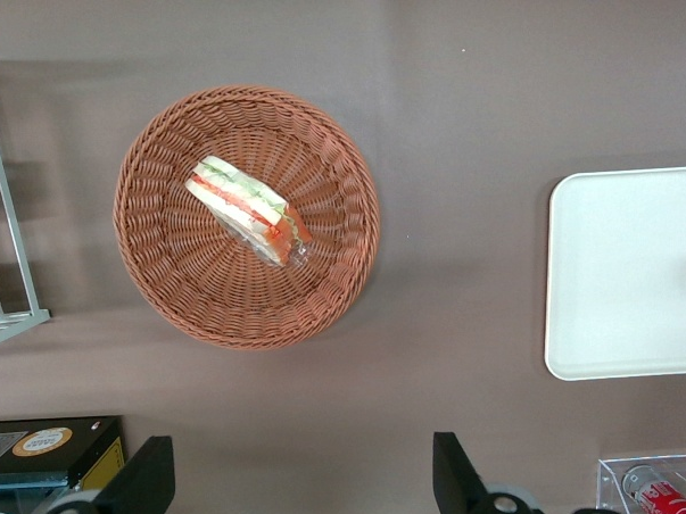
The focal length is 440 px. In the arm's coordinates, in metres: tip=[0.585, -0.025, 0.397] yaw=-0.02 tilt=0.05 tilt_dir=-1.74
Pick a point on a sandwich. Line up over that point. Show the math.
Sandwich: pixel (245, 208)
Spot straight below the gripper: (323, 255)
Offset right in the image ~ -0.074 m
Offset up in the image ~ 0.063 m
Image right, in the arm's axes = (cos(yaw), sin(yaw)) = (cos(-0.02), sin(-0.02)) = (1.000, -0.020)
Image up, in the arm's axes = (-sin(yaw), cos(yaw)) = (0.020, 1.000)
Move = offset right * image right + offset up * image up = -0.074 * (1.000, -0.020) + 0.063 * (0.020, 1.000) = (-0.073, 0.064) m
New position = tip + move = (0.585, -0.025) + (-0.073, 0.064) = (0.512, 0.039) m
Length of the move = sqrt((-0.073)**2 + 0.064**2) = 0.097 m
Lined up before the move (within 0.02 m)? 0.097 >= 0.02, so no
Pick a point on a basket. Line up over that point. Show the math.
Basket: pixel (171, 267)
Spot straight below the gripper: (323, 255)
Offset right in the image ~ -0.187 m
Offset up in the image ~ -0.012 m
Image right, in the arm's axes = (cos(yaw), sin(yaw)) = (cos(-0.02), sin(-0.02)) = (1.000, -0.020)
Image up, in the arm's axes = (-sin(yaw), cos(yaw)) = (0.020, 1.000)
Move = offset right * image right + offset up * image up = -0.187 * (1.000, -0.020) + (-0.012) * (0.020, 1.000) = (-0.187, -0.008) m
New position = tip + move = (0.585, -0.025) + (-0.187, -0.008) = (0.398, -0.033) m
Length of the move = sqrt((-0.187)**2 + (-0.008)**2) = 0.187 m
Lined up before the move (within 0.02 m)? 0.187 >= 0.02, so no
